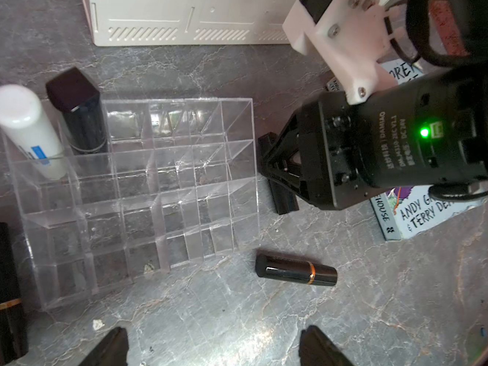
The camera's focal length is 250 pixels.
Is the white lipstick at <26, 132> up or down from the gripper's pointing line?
up

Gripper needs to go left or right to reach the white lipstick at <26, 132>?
left

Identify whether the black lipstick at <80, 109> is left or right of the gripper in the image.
left

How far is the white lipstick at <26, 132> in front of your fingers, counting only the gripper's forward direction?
0.044 m

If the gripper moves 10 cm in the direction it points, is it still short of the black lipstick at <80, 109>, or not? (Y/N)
N

